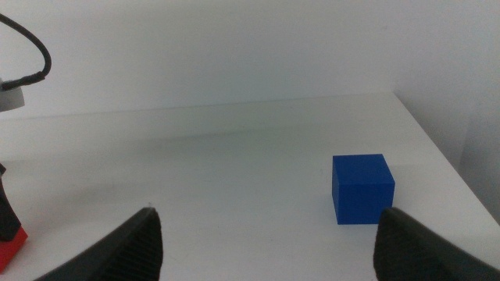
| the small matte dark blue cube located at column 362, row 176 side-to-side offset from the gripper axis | 99 mm right |
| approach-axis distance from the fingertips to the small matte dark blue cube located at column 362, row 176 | 202 mm |
